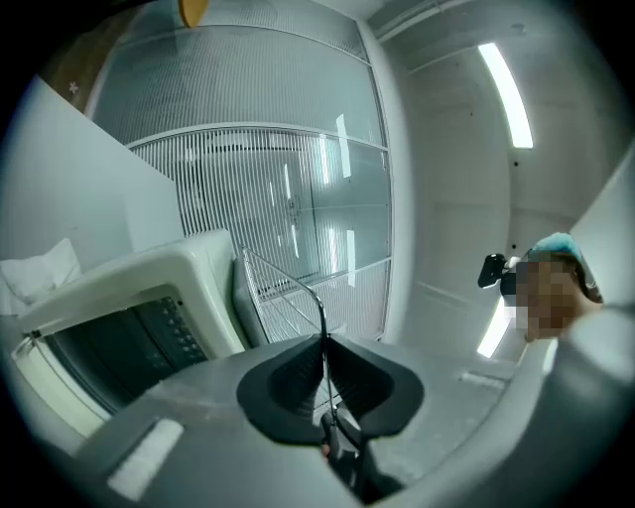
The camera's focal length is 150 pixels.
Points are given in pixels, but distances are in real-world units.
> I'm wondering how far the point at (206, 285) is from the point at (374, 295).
About 156.5cm
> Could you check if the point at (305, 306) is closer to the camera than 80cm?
No
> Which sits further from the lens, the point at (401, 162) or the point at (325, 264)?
The point at (401, 162)
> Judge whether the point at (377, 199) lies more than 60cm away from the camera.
Yes
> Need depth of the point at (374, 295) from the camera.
About 146.5cm
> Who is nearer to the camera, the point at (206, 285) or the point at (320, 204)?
The point at (206, 285)
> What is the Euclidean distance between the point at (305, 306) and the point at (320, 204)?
About 72.2cm
